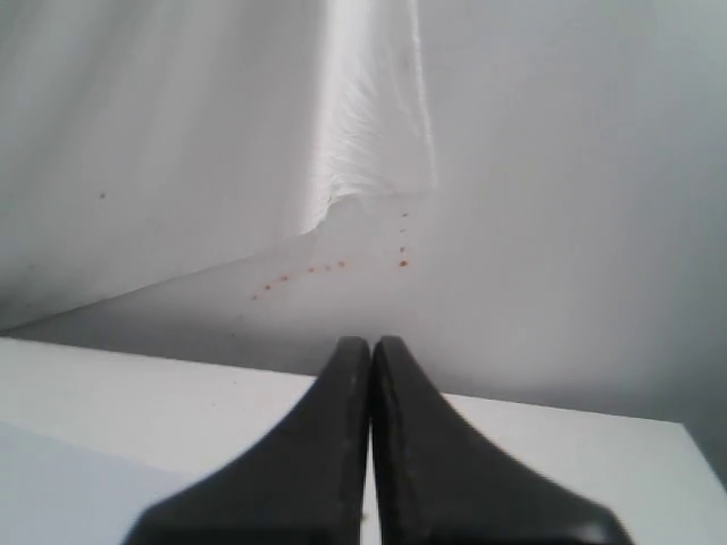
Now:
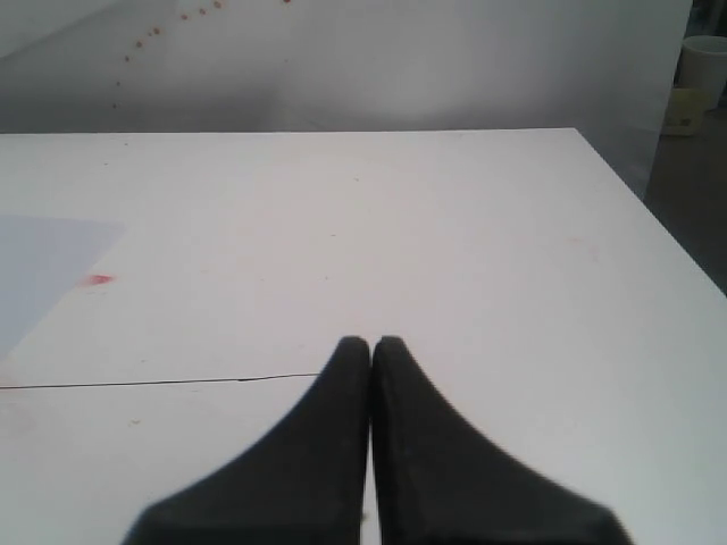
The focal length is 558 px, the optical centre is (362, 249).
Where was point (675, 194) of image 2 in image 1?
out of view
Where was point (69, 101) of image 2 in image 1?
[196, 325]
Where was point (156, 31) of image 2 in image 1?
[285, 278]
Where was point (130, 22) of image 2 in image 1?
[264, 269]
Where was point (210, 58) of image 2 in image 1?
[326, 306]
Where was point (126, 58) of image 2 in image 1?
[254, 297]
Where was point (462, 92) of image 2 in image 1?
[564, 368]
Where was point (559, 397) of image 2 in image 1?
out of view
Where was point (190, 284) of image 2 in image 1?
out of view
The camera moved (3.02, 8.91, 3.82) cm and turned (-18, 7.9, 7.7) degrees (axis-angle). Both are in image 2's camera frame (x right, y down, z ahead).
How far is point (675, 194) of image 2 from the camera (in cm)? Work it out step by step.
In image 1: out of view, so can't triangulate
Depth by eye ≈ 211.4 cm
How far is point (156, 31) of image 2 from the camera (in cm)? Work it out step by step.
In image 1: (285, 278)
Lens distortion: small
With the camera's turn undone = (285, 278) rotated by (18, -7.9, -7.7) degrees = (193, 114)
Parallax in y = 114 − 31 = 83 px
Pixels from centre = 114 − 249 = -135 px
Depth = (focal length × move down − pixels from centre × move ahead) / parallax = (558 × 8.91 − (-135) × 3.82) / 83 = (4971.78 − (-515.7)) / 83 = 5487.48 / 83 = 66.1 cm
